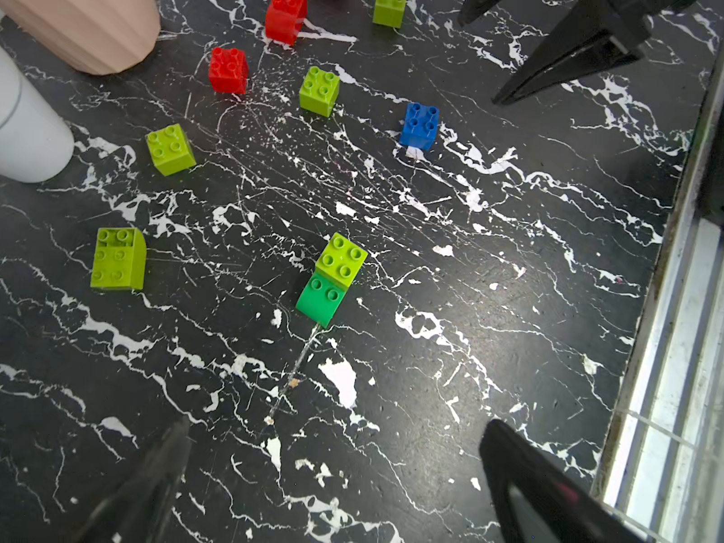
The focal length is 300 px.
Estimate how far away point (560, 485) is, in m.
0.070
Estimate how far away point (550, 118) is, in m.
0.323
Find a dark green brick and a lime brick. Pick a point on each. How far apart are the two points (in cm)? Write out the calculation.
Dark green brick: pixel (319, 301), depth ≈ 25.3 cm
Lime brick: pixel (341, 258), depth ≈ 24.1 cm
Difference across the image ≈ 3.8 cm
Depth difference = 25.3 − 24.1 = 1.2 cm
Total distance = √(difference across the image² + depth difference²) = √(3.8² + 1.2²) = 4.0 cm
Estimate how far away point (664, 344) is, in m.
0.275
